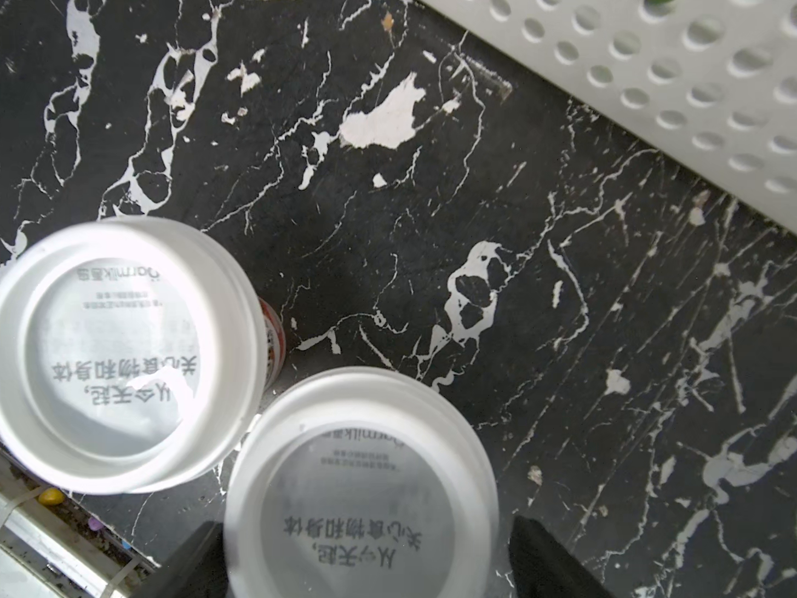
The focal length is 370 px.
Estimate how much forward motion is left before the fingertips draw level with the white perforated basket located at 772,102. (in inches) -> About 2.5 in.
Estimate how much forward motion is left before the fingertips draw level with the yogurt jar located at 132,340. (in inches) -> About 1.1 in.
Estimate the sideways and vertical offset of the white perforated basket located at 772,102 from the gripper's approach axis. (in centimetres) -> The gripper should go 11.8 cm to the right and 9.5 cm up.
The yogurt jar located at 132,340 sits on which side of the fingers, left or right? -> Left, judging by the image.
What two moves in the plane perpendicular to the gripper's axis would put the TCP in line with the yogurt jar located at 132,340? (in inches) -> The in-plane displacement from the gripper axis to the yogurt jar located at 132,340 amounts to 2.7 in to the left and 1.5 in up.
